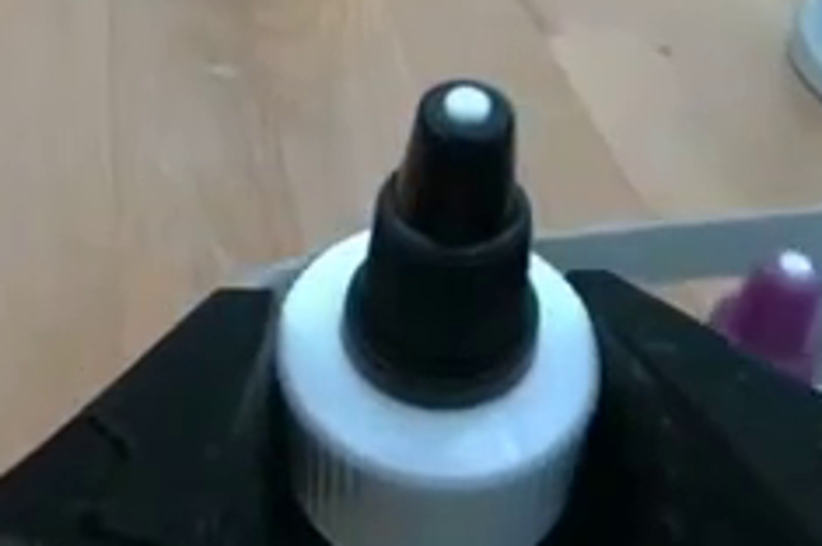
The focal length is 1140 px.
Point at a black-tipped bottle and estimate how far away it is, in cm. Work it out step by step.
Pixel: (435, 330)
Endpoints: (287, 411), (588, 416)
Apparent span = sqrt((588 - 287)**2 + (416 - 411)**2) = 301 px
Actual span ~ 2.3 cm
Distance = focal length * actual span / apparent span = 1140 * 2.3 / 301 = 8.7 cm
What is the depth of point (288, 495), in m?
0.093
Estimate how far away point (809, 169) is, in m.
0.322
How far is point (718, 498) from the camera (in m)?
0.071
